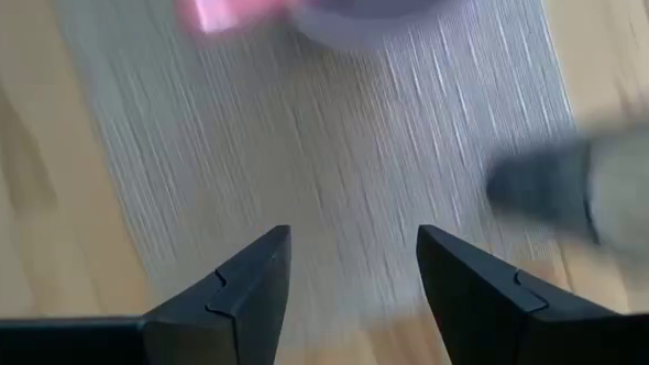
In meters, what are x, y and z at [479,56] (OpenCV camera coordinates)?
(0.124, -0.101, 0.285)

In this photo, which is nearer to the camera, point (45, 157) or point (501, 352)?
point (501, 352)

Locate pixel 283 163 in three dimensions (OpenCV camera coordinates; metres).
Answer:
(-0.032, -0.015, 0.273)

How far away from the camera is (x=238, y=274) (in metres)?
0.072

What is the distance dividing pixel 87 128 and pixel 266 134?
0.439ft

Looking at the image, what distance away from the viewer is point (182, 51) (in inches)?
10.48

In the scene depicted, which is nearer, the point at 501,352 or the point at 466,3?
the point at 501,352

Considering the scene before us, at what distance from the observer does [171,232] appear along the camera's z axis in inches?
10.53

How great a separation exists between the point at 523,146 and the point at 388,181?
11.6 cm

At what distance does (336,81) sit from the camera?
0.275 metres

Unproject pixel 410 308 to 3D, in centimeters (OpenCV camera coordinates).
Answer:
(6.9, 10.0, 28.5)

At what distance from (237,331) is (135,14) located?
0.285 meters

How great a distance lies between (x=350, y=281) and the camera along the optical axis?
28.0cm

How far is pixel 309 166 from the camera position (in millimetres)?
275

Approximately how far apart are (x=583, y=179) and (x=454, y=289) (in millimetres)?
190

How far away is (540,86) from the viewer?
0.954ft

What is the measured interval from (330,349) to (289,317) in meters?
0.041

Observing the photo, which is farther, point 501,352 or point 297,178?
point 297,178

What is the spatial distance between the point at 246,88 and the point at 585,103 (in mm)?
278

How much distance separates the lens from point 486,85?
0.286m

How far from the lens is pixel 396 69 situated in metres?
0.279
